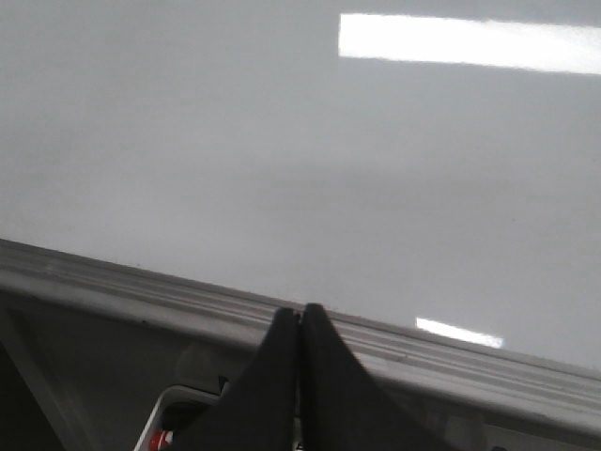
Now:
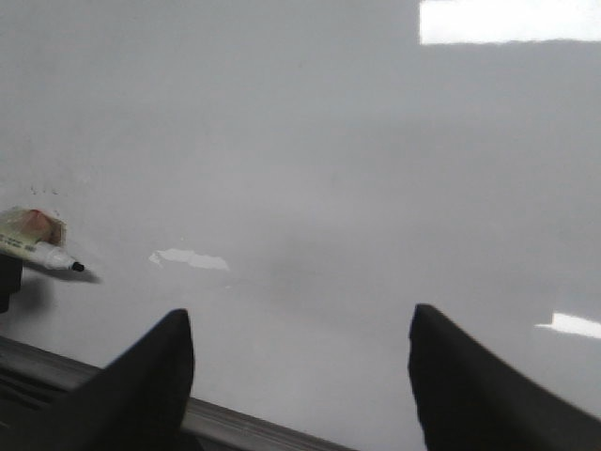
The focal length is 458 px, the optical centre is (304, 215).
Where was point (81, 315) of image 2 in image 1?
out of view
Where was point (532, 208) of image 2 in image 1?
out of view
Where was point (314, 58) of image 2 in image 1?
out of view
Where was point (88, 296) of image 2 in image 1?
out of view
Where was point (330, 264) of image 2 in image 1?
[201, 41]
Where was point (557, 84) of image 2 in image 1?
out of view
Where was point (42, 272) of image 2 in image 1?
out of view
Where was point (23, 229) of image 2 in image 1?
out of view
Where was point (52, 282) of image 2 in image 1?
out of view
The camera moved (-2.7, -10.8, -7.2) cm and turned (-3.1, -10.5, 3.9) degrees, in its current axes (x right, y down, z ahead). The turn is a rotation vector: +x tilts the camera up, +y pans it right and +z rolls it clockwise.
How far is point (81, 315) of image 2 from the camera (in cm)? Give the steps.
Match in image 1: out of view, so can't triangulate
Depth by eye ≈ 31.9 cm
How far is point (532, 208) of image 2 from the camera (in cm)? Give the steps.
Match in image 1: out of view, so can't triangulate
Depth by eye ≈ 22.9 cm
